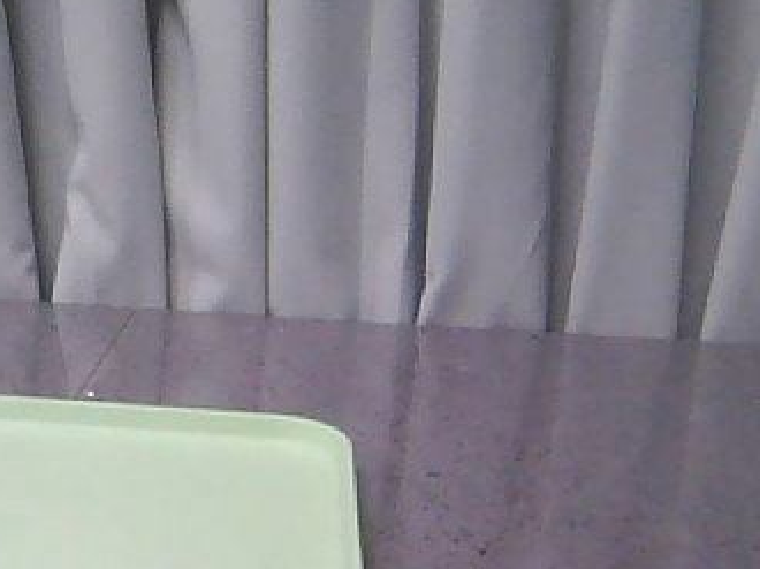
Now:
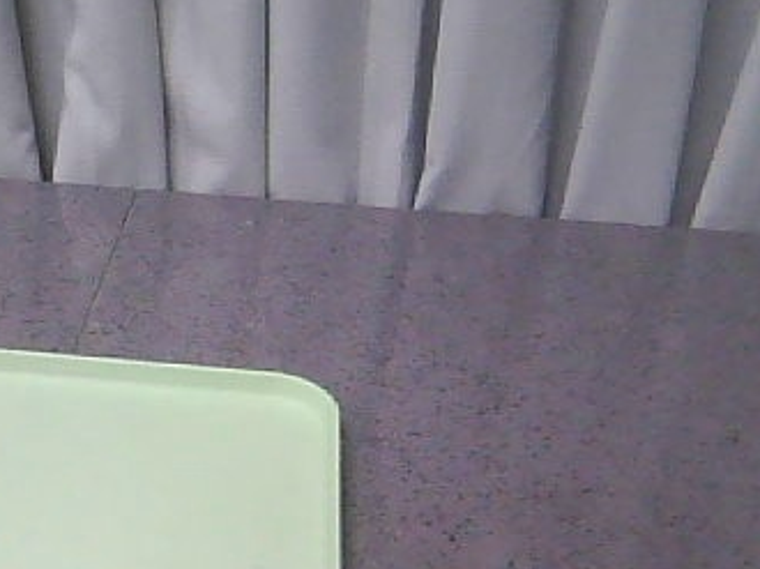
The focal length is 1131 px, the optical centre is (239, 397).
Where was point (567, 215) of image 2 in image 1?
[572, 329]
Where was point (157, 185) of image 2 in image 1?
[157, 304]
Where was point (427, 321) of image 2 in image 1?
[438, 396]
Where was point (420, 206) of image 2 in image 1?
[422, 321]
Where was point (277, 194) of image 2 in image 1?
[277, 311]
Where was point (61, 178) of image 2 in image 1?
[59, 298]
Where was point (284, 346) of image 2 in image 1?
[289, 411]
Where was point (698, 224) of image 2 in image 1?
[708, 337]
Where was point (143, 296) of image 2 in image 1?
[141, 375]
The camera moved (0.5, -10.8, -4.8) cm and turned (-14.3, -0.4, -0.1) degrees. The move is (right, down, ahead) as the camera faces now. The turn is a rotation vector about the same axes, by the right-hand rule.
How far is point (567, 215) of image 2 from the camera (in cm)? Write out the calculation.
Match in image 1: (572, 329)
Lens distortion: small
Corrected for the turn = (572, 329) rotated by (14.3, 0.4, 0.1) degrees = (597, 35)
Disparity in y = 35 - 215 = -180 px
Pixels from centre = 35 - 397 = -362 px
Depth = (focal length * move down - pixels from centre * move ahead) / disparity = (1131 * (-10.8) - (-362) * (-4.8)) / (-180) = (-12214.8 - 1737.6) / (-180) = -13952.4 / (-180) = 77.5 cm
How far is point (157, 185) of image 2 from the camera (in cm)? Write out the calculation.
Match in image 1: (157, 304)
Lens distortion: small
Corrected for the turn = (157, 304) rotated by (14.3, 0.4, 0.1) degrees = (161, 8)
Disparity in y = 8 - 185 = -177 px
Pixels from centre = 8 - 397 = -389 px
Depth = (focal length * move down - pixels from centre * move ahead) / disparity = (1131 * (-10.8) - (-389) * (-4.8)) / (-177) = (-12214.8 - 1867.2) / (-177) = -14082 / (-177) = 79.6 cm
